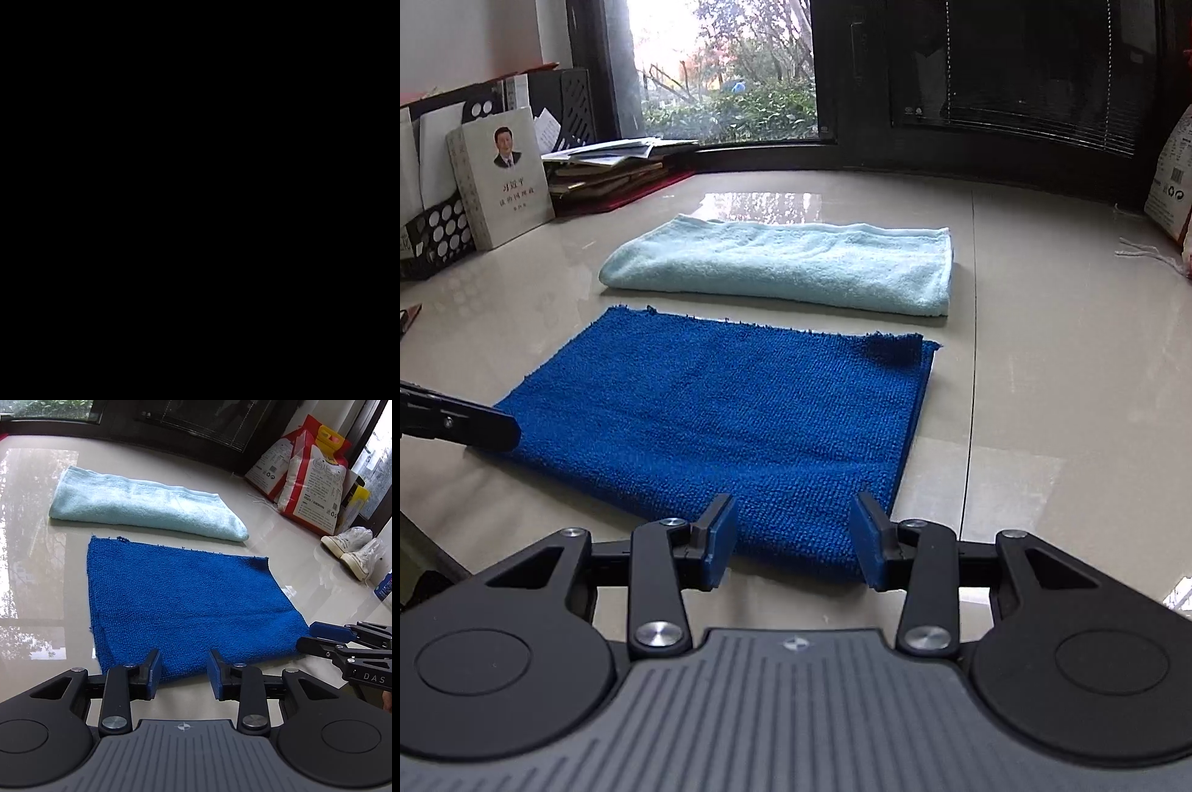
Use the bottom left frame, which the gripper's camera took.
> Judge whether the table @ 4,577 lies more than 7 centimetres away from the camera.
Yep.
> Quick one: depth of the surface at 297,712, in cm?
6.6 centimetres.
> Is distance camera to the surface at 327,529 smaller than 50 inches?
Yep.
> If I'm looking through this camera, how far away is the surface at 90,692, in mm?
87 millimetres.
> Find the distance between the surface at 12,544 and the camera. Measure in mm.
196 millimetres.
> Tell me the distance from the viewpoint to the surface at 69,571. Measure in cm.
20.8 centimetres.
